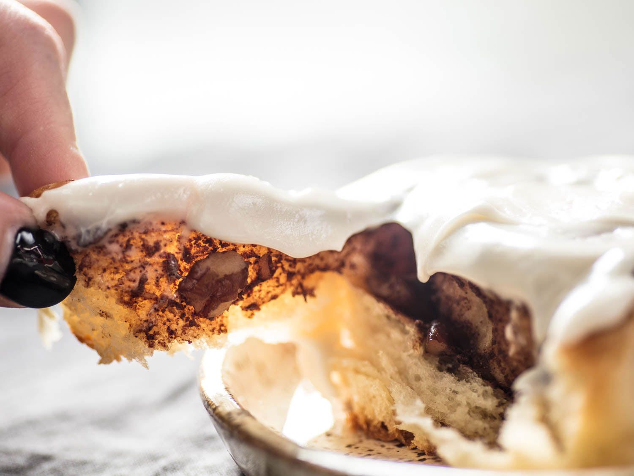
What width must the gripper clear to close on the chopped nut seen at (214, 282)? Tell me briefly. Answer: About 1.0 cm across.
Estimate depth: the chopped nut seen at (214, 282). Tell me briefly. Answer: Depth: 16.3 cm.
